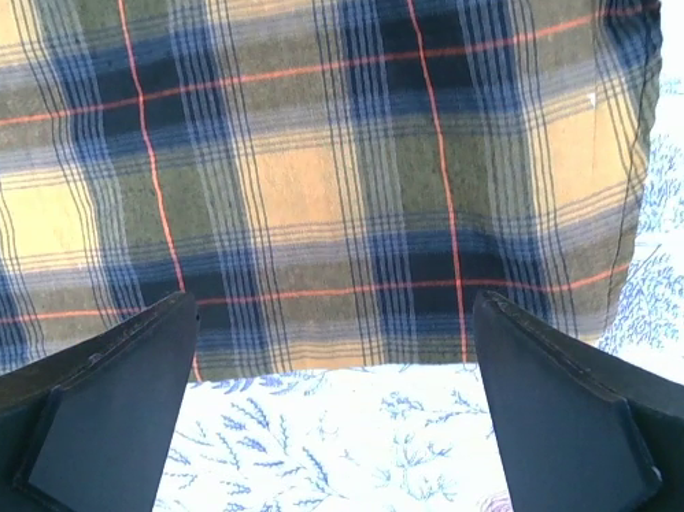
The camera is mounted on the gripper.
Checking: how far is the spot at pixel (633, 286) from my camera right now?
24.3 centimeters
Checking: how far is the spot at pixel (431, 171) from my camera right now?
23.4 centimeters
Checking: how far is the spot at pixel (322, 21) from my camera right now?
21.9 centimeters
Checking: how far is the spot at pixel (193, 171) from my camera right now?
24.7 centimeters
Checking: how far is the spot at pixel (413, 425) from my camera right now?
27.9 centimeters
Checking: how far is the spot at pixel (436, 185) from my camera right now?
23.6 centimeters
